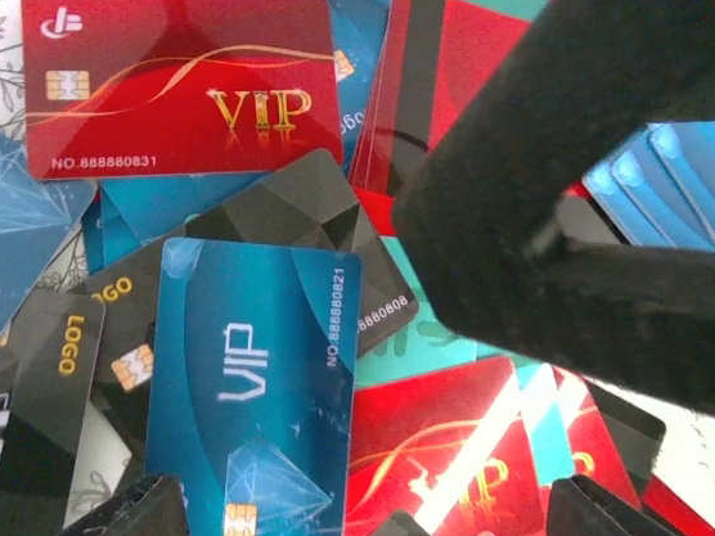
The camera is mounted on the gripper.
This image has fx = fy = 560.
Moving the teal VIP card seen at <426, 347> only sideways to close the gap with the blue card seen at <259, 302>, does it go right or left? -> Left.
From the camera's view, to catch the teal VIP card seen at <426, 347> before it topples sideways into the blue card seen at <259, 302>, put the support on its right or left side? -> Left.
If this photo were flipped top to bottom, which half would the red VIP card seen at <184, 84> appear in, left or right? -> Left.
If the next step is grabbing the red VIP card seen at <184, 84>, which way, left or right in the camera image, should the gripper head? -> Left.
